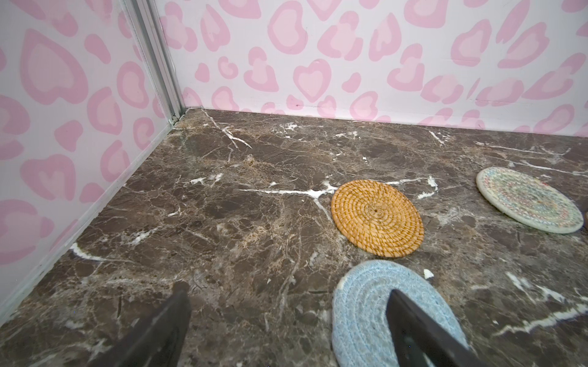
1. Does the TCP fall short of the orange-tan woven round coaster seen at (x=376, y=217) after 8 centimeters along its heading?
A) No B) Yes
B
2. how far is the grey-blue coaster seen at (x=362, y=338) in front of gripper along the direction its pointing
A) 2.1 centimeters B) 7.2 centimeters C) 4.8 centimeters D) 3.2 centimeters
D
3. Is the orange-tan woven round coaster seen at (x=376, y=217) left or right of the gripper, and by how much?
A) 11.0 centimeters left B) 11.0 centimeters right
B
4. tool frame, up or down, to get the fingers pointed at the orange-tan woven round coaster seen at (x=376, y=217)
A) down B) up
A
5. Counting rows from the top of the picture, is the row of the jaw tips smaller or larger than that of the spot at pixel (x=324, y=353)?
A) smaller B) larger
A
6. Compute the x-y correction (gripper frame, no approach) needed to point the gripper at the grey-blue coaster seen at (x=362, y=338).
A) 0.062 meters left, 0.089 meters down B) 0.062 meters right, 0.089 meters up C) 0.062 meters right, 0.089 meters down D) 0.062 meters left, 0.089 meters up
C
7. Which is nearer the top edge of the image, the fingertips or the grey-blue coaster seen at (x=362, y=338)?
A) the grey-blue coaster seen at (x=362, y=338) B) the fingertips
B
